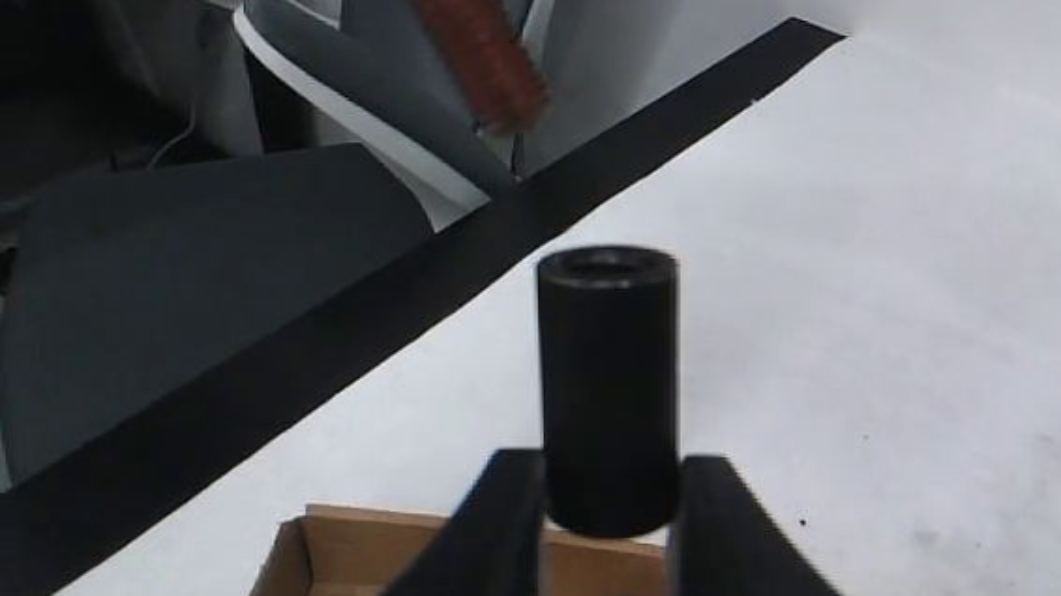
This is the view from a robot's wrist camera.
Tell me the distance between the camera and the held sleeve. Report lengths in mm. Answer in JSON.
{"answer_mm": 111}

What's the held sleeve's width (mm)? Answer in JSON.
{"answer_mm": 17}

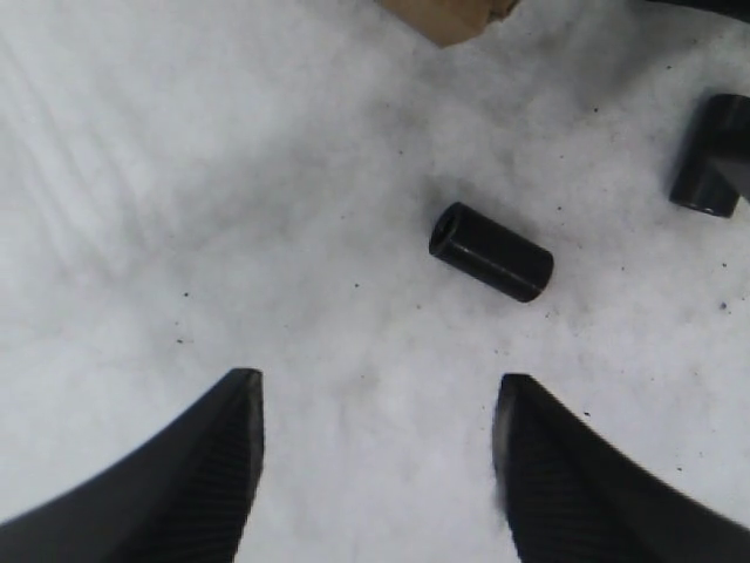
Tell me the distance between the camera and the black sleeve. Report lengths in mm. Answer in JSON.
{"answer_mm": 160}

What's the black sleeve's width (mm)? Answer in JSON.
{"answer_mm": 17}

